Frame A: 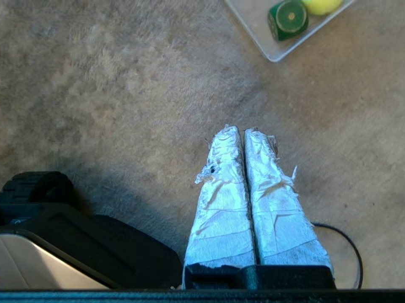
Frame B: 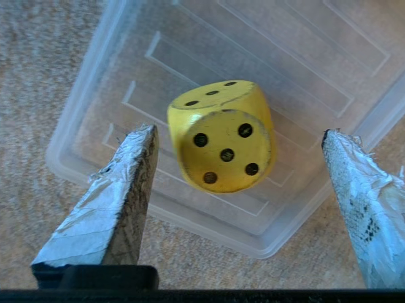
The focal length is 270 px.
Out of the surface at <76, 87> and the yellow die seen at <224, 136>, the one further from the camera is the surface at <76, 87>.
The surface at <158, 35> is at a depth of 6.4in.
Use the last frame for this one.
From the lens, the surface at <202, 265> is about 9.7in away.
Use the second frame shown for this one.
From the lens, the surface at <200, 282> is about 10.0in away.
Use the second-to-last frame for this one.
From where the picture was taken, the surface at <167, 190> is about 20.9in away.
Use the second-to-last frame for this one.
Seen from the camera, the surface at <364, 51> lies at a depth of 17.5in.
